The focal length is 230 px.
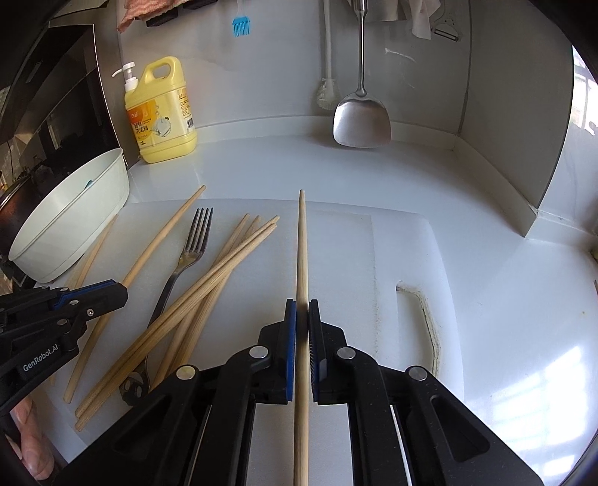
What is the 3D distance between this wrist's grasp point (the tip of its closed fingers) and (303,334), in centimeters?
2.4

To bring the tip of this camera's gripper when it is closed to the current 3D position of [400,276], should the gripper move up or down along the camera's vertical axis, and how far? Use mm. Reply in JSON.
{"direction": "up", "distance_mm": 21}

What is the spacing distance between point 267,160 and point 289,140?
9.4 centimetres

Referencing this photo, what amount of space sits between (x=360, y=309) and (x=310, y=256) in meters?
0.057

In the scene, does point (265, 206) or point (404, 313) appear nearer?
point (404, 313)

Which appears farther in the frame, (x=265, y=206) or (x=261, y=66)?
(x=261, y=66)

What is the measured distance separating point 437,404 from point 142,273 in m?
0.220

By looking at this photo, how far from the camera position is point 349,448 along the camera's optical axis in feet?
0.276

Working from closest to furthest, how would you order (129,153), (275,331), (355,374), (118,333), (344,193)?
(355,374) < (275,331) < (118,333) < (344,193) < (129,153)

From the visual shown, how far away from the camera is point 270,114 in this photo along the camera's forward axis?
0.393 metres

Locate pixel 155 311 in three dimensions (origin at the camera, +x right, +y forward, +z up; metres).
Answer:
(-0.106, 0.141, -0.041)

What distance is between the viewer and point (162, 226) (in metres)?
0.214

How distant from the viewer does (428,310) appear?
0.447 ft

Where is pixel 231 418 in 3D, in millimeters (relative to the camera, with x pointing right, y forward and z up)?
(-18, 47, -43)

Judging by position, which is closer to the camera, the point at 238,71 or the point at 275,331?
the point at 275,331

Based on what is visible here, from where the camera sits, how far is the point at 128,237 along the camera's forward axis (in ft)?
0.685

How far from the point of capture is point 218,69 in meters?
0.322

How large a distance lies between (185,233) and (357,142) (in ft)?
0.950

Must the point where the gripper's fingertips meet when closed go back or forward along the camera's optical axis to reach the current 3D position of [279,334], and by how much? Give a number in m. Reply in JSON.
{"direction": "back", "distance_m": 0.039}

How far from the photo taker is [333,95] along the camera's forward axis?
338 mm

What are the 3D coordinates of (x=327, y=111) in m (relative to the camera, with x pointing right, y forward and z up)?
(0.053, 0.374, 0.273)

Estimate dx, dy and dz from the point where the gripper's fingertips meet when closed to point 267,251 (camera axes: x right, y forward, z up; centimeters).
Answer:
(-2.7, 5.0, 3.9)

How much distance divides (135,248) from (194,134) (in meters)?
0.308

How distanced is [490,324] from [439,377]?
73mm

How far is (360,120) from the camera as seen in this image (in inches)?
12.12

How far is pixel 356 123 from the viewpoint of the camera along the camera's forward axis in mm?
312

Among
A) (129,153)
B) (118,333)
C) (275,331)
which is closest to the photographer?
(275,331)
